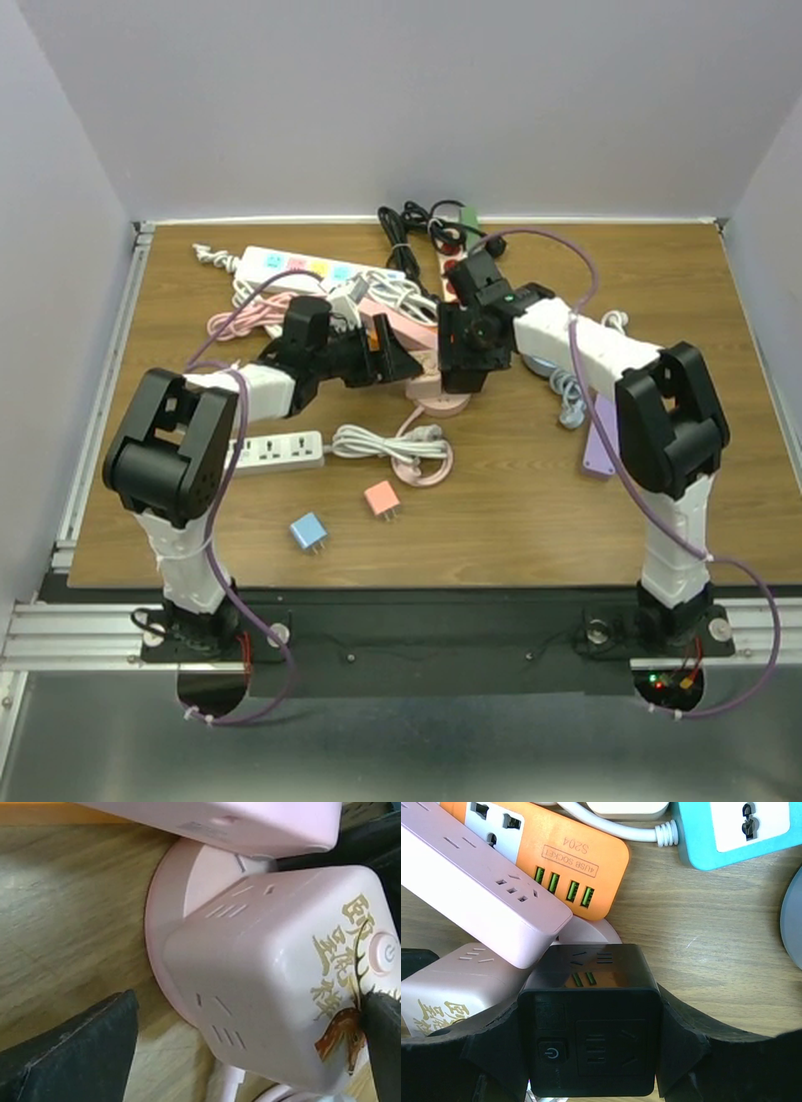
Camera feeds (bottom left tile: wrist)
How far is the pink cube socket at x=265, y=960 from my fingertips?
0.025 meters.
